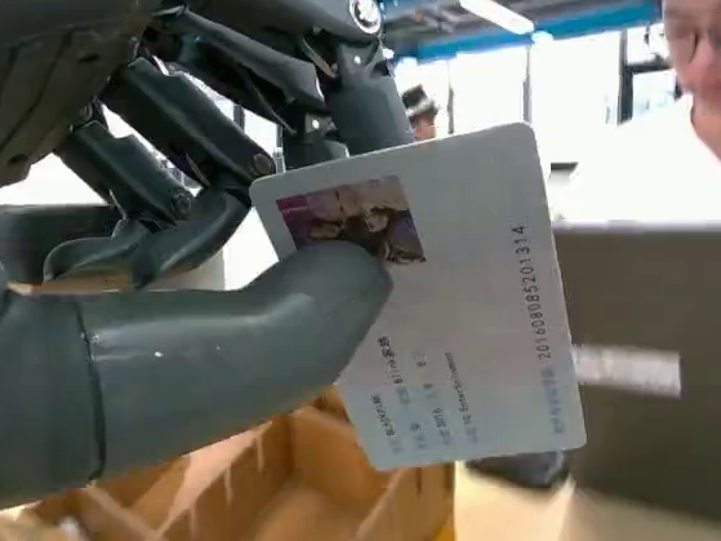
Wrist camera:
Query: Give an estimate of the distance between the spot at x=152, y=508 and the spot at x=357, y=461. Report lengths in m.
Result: 0.160
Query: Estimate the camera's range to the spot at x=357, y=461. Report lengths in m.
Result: 0.298
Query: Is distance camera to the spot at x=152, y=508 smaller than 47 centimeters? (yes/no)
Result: yes
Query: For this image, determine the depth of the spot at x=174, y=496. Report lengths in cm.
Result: 37.0
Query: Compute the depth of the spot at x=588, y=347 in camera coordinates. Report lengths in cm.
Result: 35.1
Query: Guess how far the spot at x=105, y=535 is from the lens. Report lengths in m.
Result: 0.319
